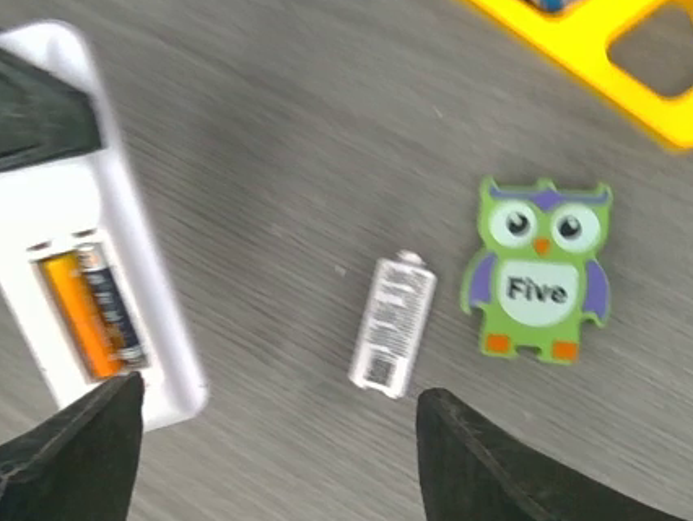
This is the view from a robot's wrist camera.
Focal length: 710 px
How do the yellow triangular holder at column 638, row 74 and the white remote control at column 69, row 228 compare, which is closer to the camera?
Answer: the white remote control
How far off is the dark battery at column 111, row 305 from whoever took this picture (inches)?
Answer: 8.7 inches
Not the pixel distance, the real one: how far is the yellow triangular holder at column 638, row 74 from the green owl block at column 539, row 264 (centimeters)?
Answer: 8.6 centimeters
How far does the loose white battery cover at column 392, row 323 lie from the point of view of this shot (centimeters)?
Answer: 30.0 centimeters
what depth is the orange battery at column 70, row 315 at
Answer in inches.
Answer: 8.6 inches
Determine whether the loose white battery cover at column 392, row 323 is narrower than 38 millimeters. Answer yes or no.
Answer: yes
